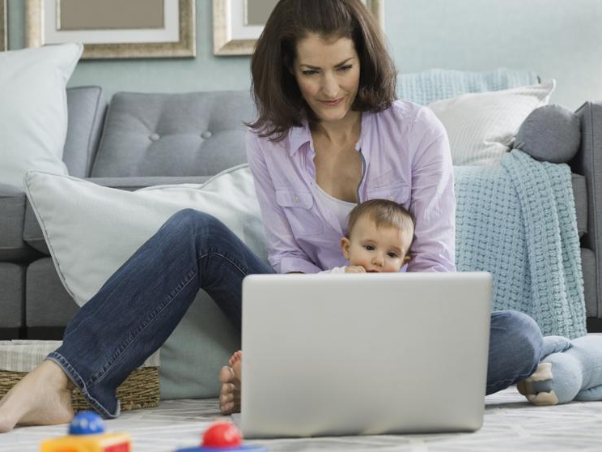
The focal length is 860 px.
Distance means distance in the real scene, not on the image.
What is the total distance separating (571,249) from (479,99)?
2.46 feet

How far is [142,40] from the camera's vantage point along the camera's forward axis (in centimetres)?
313

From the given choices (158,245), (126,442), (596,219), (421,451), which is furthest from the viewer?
(596,219)

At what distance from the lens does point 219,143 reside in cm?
272

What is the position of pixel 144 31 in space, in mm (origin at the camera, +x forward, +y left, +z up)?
(3127, 564, 698)

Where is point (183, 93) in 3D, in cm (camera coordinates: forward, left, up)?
(297, 40, 45)

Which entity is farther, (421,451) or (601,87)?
(601,87)

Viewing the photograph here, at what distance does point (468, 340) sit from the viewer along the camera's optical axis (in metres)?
1.07

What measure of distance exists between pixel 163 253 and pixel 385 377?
1.80 feet

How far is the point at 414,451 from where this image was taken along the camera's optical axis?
1038 millimetres

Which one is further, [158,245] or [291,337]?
[158,245]

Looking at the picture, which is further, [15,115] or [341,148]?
[15,115]

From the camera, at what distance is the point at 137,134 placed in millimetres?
2860

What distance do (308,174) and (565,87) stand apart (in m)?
1.66

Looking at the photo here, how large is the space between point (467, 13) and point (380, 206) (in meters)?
1.77

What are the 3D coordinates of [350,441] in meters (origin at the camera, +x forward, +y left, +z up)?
(1.13, -0.07, -0.28)

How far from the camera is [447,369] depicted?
1.09m

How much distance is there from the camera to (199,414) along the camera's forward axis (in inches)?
59.7

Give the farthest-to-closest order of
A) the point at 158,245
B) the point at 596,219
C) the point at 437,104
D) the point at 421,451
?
the point at 437,104, the point at 596,219, the point at 158,245, the point at 421,451

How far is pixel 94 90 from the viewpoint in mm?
3037

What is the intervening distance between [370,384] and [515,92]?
173cm

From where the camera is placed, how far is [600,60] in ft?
9.80

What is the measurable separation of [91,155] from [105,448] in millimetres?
2330
